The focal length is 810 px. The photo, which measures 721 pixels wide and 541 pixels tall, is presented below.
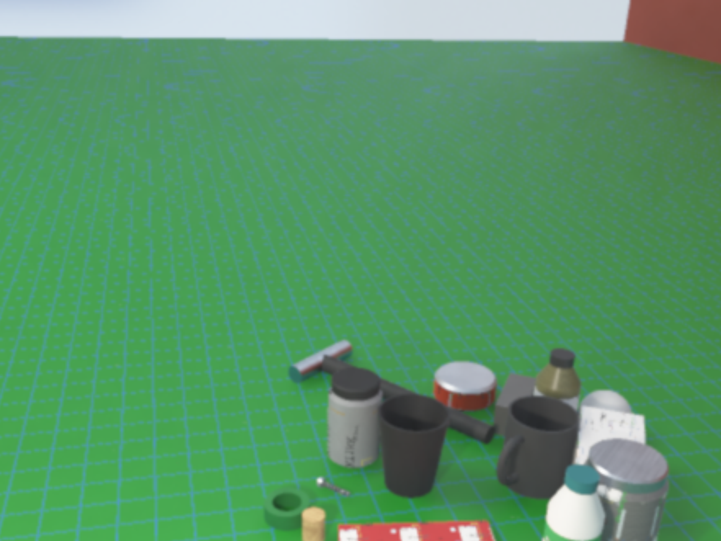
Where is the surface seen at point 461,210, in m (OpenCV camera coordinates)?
(0.240, -0.142, 1.924)

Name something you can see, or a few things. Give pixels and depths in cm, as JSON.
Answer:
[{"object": "mug", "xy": [537, 448], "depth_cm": 88.7}, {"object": "can", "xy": [465, 386], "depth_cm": 107.5}, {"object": "jar", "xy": [353, 417], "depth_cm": 92.2}, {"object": "cup", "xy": [407, 448], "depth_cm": 87.0}]

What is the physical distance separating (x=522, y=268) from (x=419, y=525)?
0.82 meters

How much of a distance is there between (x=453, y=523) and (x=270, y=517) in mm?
195

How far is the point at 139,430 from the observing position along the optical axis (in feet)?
3.33

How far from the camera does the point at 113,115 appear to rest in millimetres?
2797

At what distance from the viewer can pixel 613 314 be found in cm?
139.3

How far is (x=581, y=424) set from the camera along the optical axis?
921mm

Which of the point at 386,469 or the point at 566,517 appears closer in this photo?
the point at 566,517

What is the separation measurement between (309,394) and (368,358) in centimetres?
13.8

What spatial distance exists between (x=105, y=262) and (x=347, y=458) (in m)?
0.80

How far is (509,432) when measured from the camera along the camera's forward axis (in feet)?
2.99

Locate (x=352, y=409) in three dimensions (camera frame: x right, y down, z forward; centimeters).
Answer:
(-0.9, 15.9, 91.8)

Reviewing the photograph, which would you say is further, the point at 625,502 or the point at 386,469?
the point at 386,469

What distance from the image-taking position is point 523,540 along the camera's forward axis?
2.771 feet

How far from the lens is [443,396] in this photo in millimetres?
1085

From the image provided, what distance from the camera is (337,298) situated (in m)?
1.42
